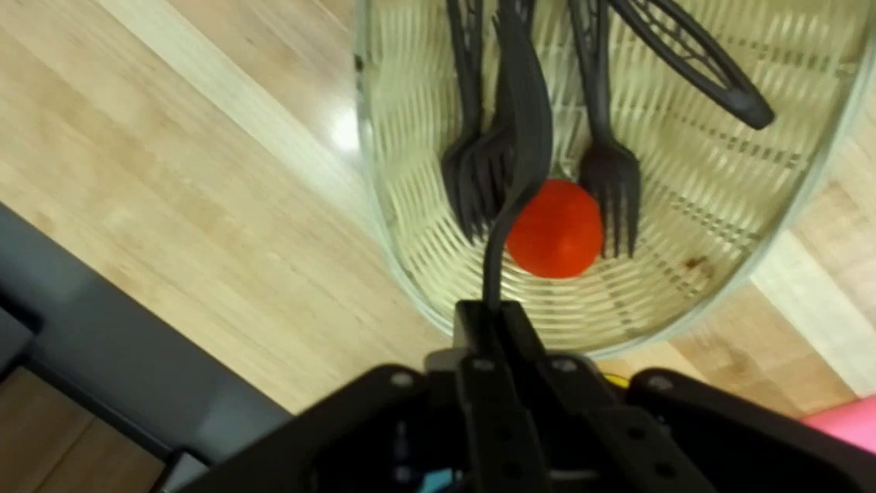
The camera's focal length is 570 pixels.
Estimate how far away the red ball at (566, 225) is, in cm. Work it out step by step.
Real size ≈ 4.3 cm
Endpoints: (529, 273), (590, 196)
Size in the image = sqrt((590 - 529)^2 + (273 - 196)^2) = 98 px
Depth = focal length * real size / size in the image = 570 * 4.3 / 98 = 25.0 cm
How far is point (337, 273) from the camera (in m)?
0.352
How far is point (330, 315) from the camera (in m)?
0.375
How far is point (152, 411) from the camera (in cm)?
234.3
